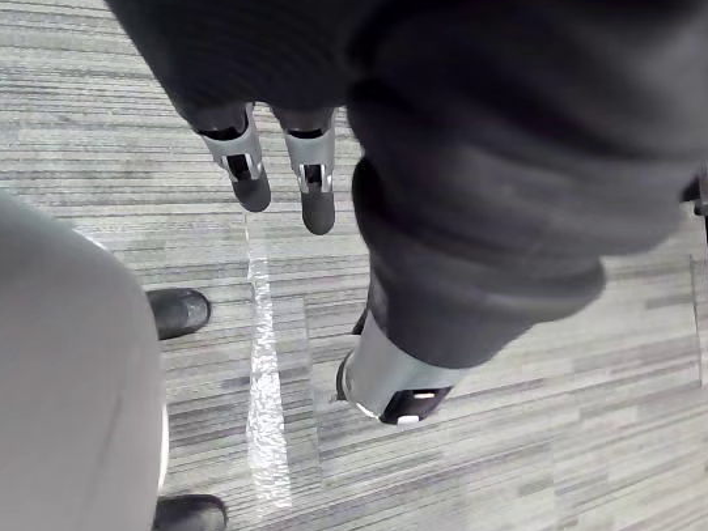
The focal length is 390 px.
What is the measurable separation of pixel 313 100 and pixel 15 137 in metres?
0.603

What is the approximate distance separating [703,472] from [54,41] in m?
1.517

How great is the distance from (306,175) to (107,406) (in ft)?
0.397

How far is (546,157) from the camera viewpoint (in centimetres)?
4.8

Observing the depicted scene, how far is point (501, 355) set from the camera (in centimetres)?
73.8

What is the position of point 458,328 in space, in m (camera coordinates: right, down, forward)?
(0.019, 0.012, 0.072)

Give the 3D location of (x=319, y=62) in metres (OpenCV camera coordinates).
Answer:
(-0.005, -0.031, 0.063)

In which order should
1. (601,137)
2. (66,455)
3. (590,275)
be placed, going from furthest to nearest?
(66,455)
(590,275)
(601,137)

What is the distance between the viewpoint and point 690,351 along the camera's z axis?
3.046ft

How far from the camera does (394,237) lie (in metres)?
0.062

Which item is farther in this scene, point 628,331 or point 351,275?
point 628,331

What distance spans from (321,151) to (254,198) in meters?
0.057

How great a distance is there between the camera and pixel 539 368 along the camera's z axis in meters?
0.767

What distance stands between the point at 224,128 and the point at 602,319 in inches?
36.37

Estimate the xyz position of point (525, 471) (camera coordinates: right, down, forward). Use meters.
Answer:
(0.330, 0.395, 0.743)

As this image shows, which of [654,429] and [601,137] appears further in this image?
[654,429]

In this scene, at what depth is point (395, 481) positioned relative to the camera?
0.652m

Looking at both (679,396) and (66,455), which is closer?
(66,455)

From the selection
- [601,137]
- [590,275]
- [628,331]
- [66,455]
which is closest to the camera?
[601,137]

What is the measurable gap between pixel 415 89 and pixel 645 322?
1.066 metres

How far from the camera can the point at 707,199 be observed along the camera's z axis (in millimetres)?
574

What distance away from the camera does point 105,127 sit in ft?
1.761

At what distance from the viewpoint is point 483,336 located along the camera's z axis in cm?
7.6
